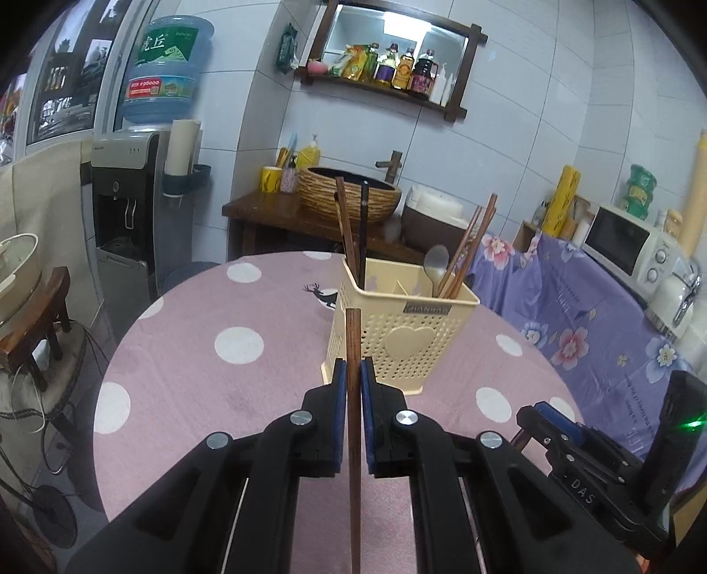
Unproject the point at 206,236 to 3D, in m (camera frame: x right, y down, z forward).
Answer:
(-0.579, -0.232, 0.933)

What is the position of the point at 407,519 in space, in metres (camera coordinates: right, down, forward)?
(0.052, 0.218, 0.192)

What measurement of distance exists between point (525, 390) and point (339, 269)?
0.461m

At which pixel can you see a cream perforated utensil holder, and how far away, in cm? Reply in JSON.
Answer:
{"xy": [401, 334], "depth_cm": 26.3}

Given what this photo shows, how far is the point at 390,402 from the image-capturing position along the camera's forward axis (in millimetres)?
92

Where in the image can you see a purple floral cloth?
(597, 318)

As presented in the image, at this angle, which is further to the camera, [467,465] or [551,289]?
[551,289]

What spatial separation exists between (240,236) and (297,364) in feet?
2.655

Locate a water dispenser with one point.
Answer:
[127,207]

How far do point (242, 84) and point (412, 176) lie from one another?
840 millimetres

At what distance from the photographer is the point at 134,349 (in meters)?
0.267

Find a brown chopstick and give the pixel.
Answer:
[354, 440]

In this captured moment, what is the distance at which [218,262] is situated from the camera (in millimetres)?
988

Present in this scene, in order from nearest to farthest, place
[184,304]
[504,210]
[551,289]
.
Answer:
[184,304], [551,289], [504,210]

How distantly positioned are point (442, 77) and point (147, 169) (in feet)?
3.788

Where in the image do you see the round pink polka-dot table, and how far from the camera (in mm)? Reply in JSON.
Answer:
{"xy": [211, 335], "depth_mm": 337}

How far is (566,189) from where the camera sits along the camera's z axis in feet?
2.888

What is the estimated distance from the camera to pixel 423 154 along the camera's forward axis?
3.590 feet

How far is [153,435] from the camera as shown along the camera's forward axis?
19.2 centimetres

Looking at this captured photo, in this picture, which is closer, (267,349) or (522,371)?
(267,349)

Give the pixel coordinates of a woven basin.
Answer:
[348, 198]

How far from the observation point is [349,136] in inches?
42.30

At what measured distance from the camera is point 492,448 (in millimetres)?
61
